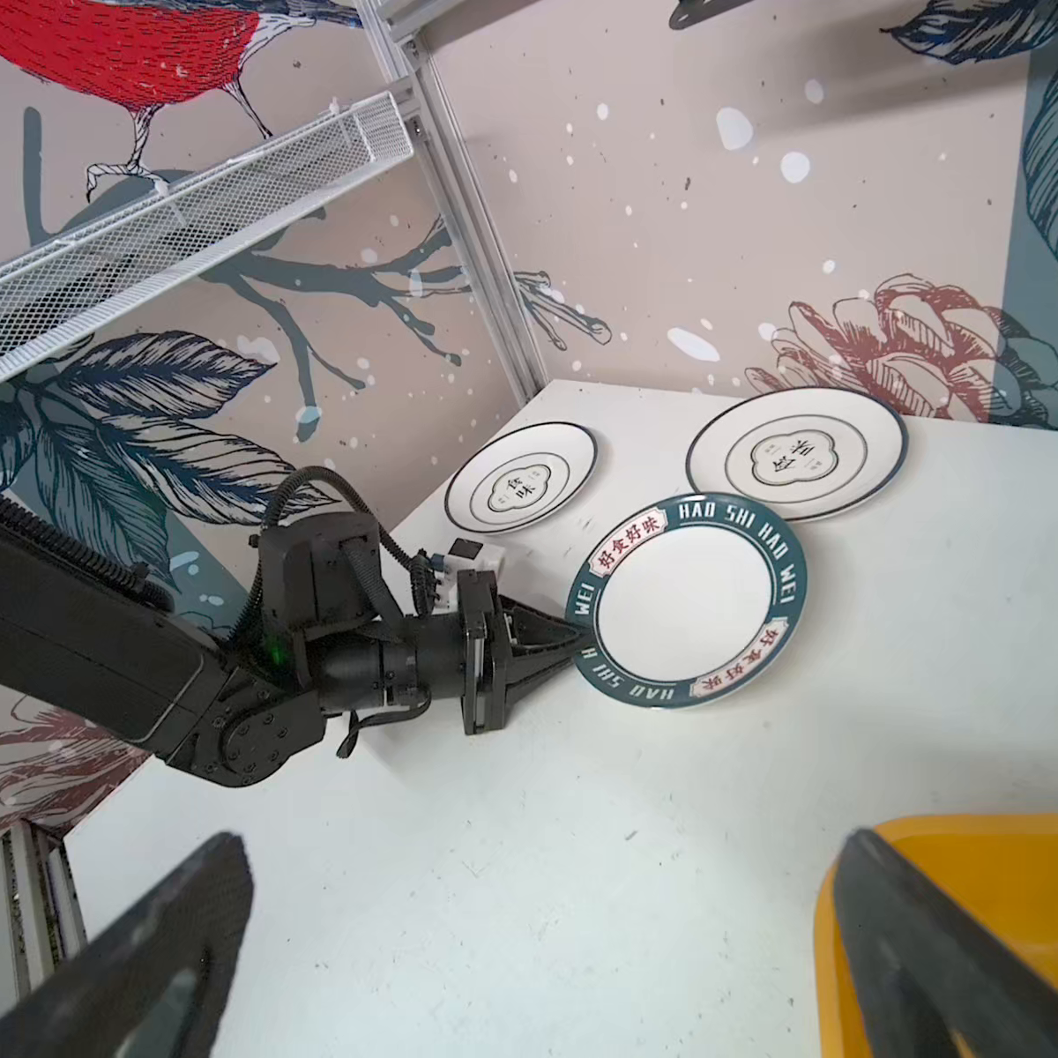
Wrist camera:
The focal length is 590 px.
The rim-lettered plate at (690, 582) less wide than 20 in?
Yep.
What depth would a depth sensor at the camera report for the rim-lettered plate at (690, 582)? A rough figure will do. Reply in plain English.
Approximately 19 in.
